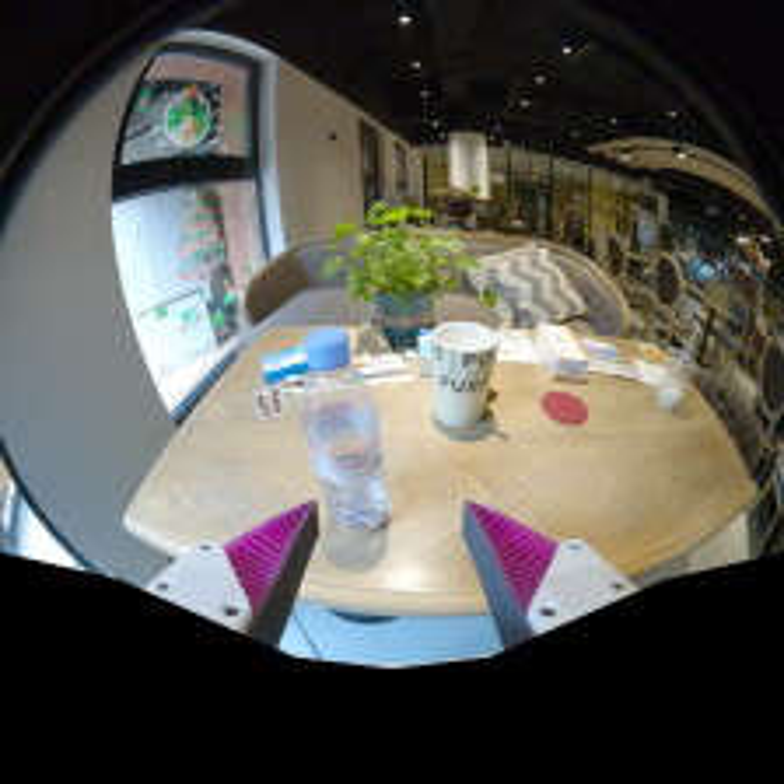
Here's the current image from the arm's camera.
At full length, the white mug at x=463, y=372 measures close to 6.0 inches.
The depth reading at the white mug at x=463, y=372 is 14.9 inches.
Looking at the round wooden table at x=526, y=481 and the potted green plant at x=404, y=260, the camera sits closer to the round wooden table.
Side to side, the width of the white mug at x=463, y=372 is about 3.1 inches.
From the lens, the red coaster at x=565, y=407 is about 18.1 inches away.
